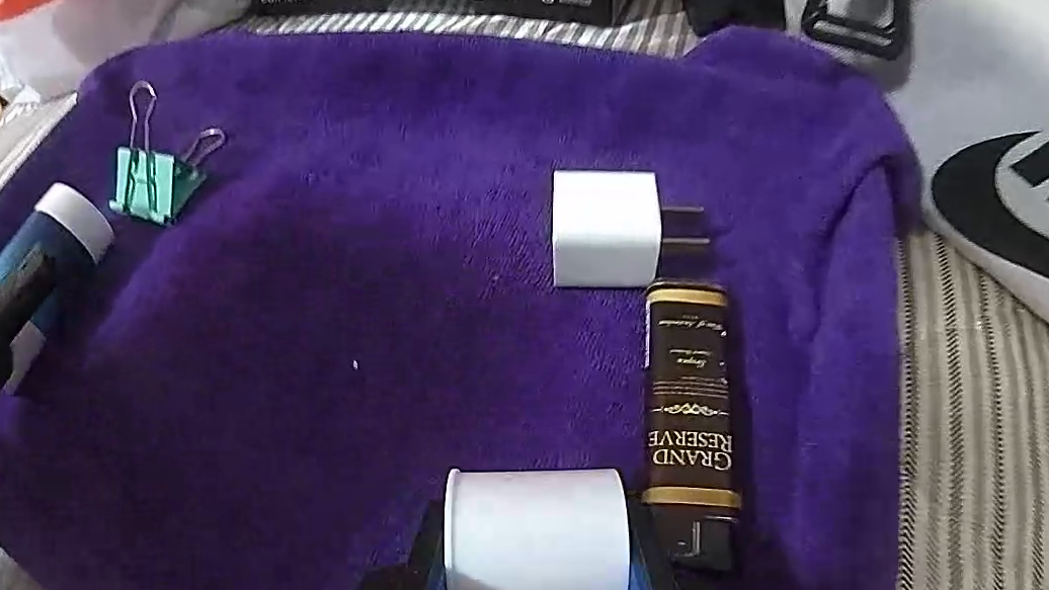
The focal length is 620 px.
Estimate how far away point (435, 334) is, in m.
0.172
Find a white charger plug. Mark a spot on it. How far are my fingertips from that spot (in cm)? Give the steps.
Where the fingertips would meet: at (544, 534), depth: about 12.9 cm
White charger plug: at (608, 229), depth: about 15.7 cm
Forward = object depth - fingertip depth = 15.7 - 12.9 = 2.8 cm
Right of the fingertips: about 1.7 cm
Down from the fingertips: about -7.1 cm
Distance = sqrt(forward^2 + right^2 + down^2) = sqrt(2.8^2 + 1.7^2 + (-7.1)^2) = 7.8 cm
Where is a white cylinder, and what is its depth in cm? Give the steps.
Location: (539, 545)
Edge pixels: (442, 549), (630, 546)
Span in the image = sqrt((630 - 442)^2 + (549 - 546)^2) = 188 px
True span: about 3.1 cm
Depth = focal length * true span / span in the image = 620 * 3.1 / 188 = 10.2 cm
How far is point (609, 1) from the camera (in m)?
0.252
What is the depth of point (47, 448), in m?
0.158
